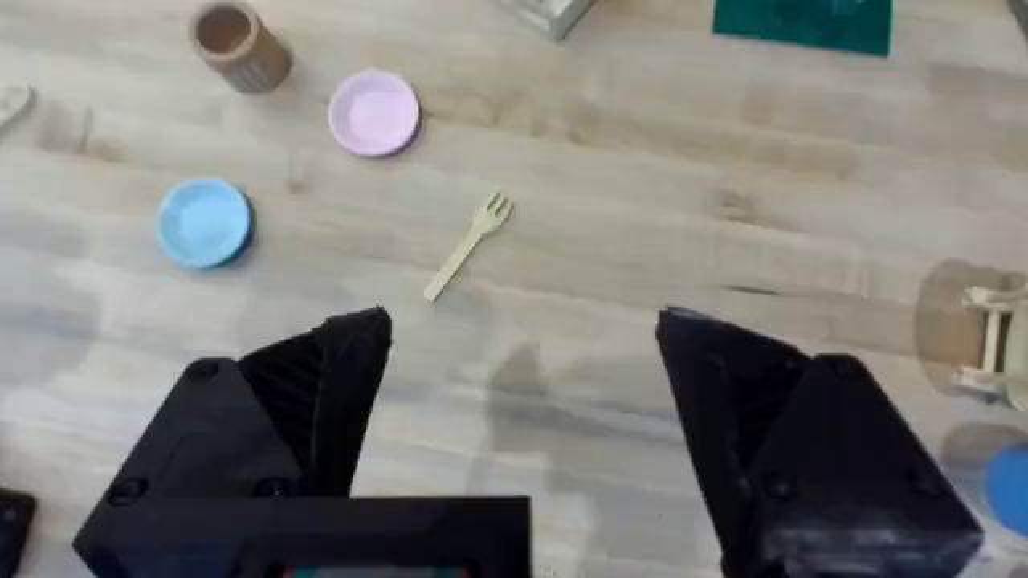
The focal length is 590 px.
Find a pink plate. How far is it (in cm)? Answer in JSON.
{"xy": [373, 113], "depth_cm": 52.1}
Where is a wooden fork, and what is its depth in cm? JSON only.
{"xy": [468, 248], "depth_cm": 50.1}
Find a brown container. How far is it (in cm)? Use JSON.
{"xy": [241, 45], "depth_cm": 47.7}
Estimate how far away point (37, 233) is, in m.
0.514
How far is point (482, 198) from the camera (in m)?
0.513
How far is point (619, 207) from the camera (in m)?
0.510
